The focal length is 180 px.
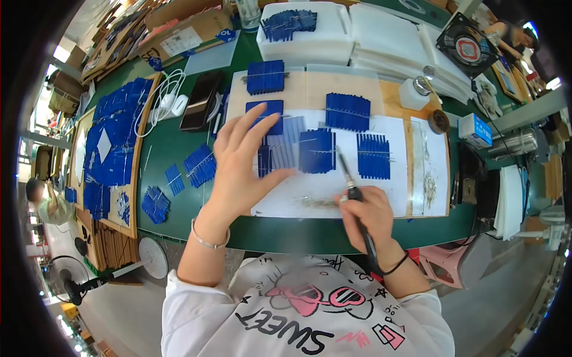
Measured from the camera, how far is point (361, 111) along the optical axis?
1.031 feet

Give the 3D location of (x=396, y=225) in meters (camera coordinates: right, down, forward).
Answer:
(0.192, 0.086, 0.313)

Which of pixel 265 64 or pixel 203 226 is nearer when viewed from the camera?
pixel 203 226

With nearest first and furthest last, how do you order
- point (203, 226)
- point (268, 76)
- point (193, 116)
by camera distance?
point (203, 226) < point (268, 76) < point (193, 116)

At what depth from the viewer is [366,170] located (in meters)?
0.315

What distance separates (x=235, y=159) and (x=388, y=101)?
0.327 metres

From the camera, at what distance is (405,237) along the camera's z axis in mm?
310

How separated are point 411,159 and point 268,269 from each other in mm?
361

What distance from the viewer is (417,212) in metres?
0.309

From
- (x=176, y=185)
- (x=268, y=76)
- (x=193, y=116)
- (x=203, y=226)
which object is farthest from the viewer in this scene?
(x=193, y=116)

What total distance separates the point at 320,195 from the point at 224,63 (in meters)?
0.400

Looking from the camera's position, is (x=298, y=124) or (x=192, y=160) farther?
(x=192, y=160)

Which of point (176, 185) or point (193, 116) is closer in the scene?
point (176, 185)

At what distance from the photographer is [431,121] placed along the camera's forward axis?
0.307 metres

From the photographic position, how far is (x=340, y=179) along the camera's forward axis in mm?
314

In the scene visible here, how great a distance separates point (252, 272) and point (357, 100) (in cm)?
39.9

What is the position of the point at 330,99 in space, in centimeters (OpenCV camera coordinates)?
(6.3, -15.4, 31.7)

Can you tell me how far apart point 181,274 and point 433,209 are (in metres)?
0.503

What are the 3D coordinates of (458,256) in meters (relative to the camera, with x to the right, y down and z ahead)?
(0.921, 0.428, 0.672)

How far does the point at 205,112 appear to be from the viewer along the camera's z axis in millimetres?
332

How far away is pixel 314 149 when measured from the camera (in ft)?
1.047

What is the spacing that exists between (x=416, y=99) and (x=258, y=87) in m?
0.307

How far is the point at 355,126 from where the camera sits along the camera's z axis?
314 millimetres
